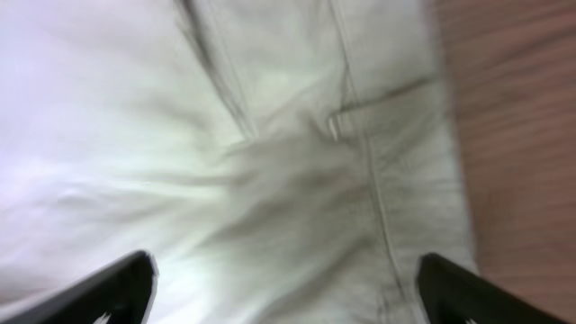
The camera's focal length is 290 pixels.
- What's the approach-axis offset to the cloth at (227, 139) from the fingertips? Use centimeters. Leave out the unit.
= 8.4
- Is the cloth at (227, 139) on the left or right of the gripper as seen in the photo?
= left
